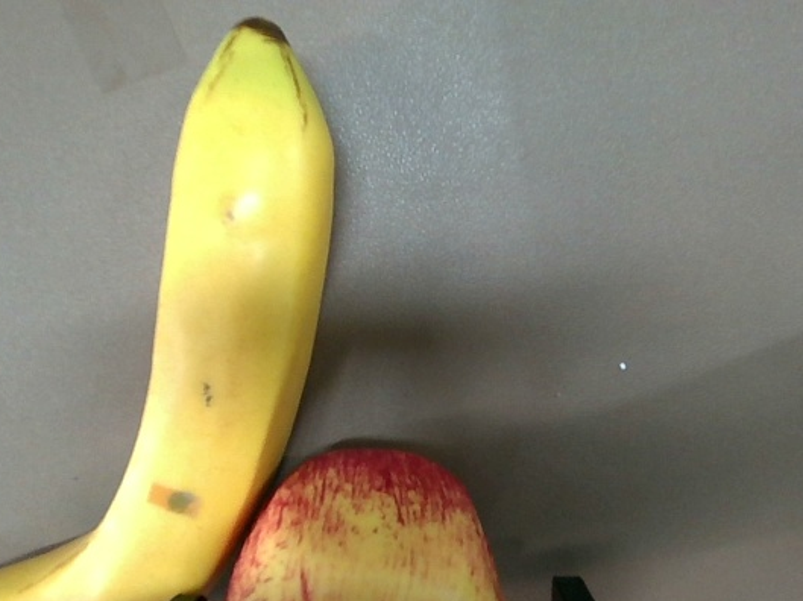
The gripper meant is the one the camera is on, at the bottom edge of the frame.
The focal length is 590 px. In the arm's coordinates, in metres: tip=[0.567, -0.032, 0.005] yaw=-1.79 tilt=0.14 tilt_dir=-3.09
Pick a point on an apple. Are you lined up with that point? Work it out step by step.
Apple: at (362, 600)
Spot straight below the gripper: (382, 593)
Gap right in the image ~ -0.001 m
Gap up in the image ~ 0.029 m
Image right, in the arm's axes = (cos(yaw), sin(yaw)) = (cos(-1.79), sin(-1.79)) = (-0.217, -0.976)
Image up, in the arm's axes = (-sin(yaw), cos(yaw)) = (0.976, -0.217)
Move = gap right * image right + gap up * image up = -0.001 * (-0.217, -0.976) + 0.029 * (0.976, -0.217) = (0.029, -0.005) m
Target = tip + move = (0.567, -0.032) + (0.029, -0.005) = (0.596, -0.037) m
Distance to move = sqrt(0.029**2 + (-0.005)**2) = 0.029 m
Lined up (within 0.02 m)? 0.029 >= 0.02, so no
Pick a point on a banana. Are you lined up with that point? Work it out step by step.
Banana: at (225, 365)
Spot straight below the gripper: (382, 593)
Gap right in the image ~ -0.032 m
Gap up in the image ~ 0.071 m
Image right, in the arm's axes = (cos(yaw), sin(yaw)) = (cos(-1.79), sin(-1.79)) = (-0.217, -0.976)
Image up, in the arm's axes = (-sin(yaw), cos(yaw)) = (0.976, -0.217)
Move = gap right * image right + gap up * image up = -0.032 * (-0.217, -0.976) + 0.071 * (0.976, -0.217) = (0.076, 0.016) m
Target = tip + move = (0.567, -0.032) + (0.076, 0.016) = (0.643, -0.016) m
Distance to move = sqrt(0.076**2 + 0.016**2) = 0.078 m
Lined up (within 0.02 m)? 0.078 >= 0.02, so no
